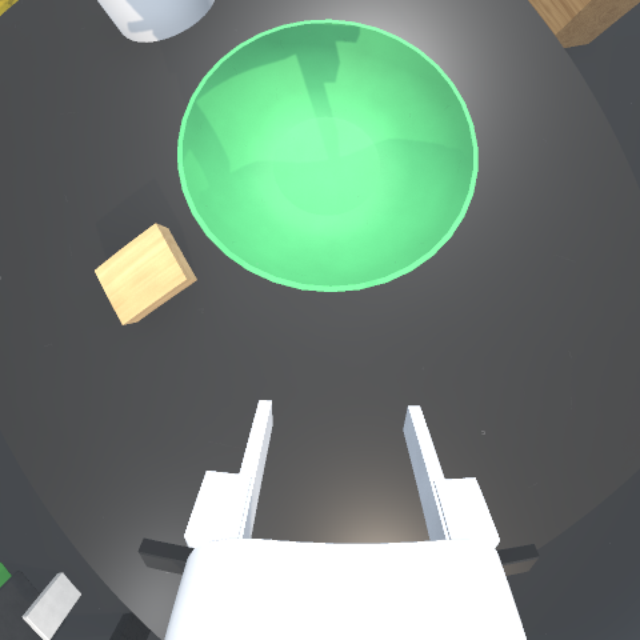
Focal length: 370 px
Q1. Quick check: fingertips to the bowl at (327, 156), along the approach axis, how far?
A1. Only counting the approach direction, the bowl is forward of the fingertip plane by 5.0 in.

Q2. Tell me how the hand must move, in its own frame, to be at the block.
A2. To touch the block, the robot must shift its gripper 4.8 in left, 1.7 in up and 3.1 in forward.

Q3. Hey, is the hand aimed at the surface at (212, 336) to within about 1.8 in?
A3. No

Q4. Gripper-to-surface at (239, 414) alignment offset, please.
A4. For the TCP to aim directly at the surface at (239, 414), the required in-plane correction is 2.6 in left and 2.2 in down.

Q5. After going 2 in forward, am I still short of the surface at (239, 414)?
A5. Yes

